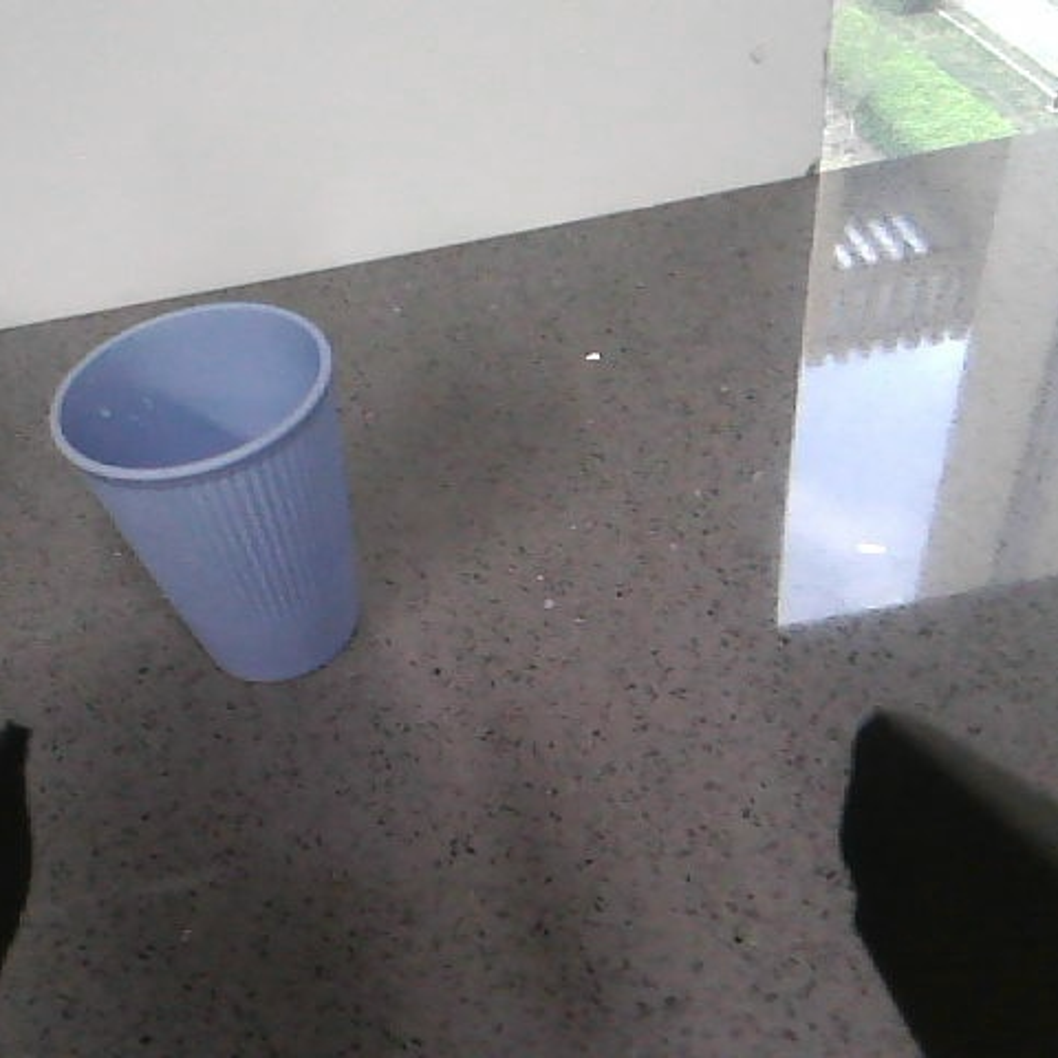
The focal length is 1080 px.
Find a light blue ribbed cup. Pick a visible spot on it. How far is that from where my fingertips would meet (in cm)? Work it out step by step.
Where the fingertips would meet: at (453, 799), depth ≈ 11.7 cm
Light blue ribbed cup: at (197, 419), depth ≈ 35.1 cm
Forward = object depth - fingertip depth = 35.1 - 11.7 = 23.4 cm
Right of the fingertips ≈ -8.2 cm
Down from the fingertips ≈ -6.0 cm
Total distance = √(forward² + right² + down²) = √(23.4² + (-8.2)² + (-6.0)²) = 25.5 cm
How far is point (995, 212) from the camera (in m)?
0.513
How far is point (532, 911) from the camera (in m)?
0.294
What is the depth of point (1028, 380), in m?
0.425
